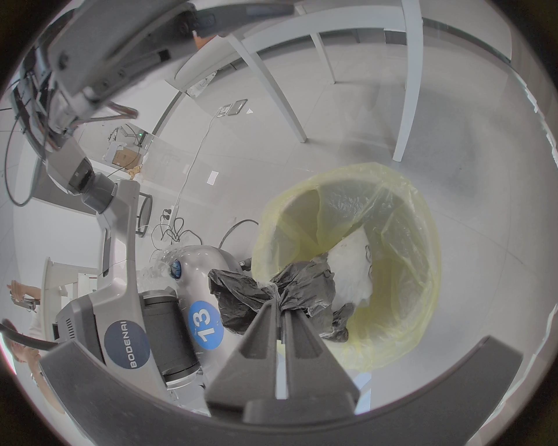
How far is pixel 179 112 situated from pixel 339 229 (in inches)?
111.99

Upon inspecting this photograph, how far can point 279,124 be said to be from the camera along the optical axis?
60.8cm

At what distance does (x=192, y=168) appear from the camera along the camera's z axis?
92.0cm

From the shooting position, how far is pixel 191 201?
0.82 m

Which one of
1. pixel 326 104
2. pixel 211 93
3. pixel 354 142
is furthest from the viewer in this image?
pixel 211 93

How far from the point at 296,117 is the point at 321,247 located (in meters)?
0.41

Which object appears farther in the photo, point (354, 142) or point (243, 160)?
point (243, 160)

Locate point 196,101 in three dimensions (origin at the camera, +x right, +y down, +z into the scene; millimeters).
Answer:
(-1060, -1559, 1452)

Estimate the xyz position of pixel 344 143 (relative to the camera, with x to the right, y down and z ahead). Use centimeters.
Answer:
(22.0, -26.5, 44.3)

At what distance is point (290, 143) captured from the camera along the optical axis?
55.1cm

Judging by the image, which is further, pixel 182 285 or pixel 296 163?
pixel 296 163

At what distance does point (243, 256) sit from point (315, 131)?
549 millimetres

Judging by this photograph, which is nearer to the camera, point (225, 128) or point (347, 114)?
point (347, 114)

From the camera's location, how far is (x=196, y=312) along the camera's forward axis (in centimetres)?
25.2

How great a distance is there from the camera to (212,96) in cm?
117.7

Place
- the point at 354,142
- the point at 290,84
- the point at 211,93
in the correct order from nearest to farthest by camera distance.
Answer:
1. the point at 354,142
2. the point at 290,84
3. the point at 211,93

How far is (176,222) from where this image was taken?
0.87 metres

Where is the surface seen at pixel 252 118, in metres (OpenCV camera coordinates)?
(-0.144, -0.579, 0.719)

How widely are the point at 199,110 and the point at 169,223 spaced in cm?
124.5

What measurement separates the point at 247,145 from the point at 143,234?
1473mm

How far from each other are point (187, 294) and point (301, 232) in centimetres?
27.5

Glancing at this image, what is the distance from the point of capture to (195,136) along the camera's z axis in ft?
3.47

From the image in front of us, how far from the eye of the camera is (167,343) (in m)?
0.21
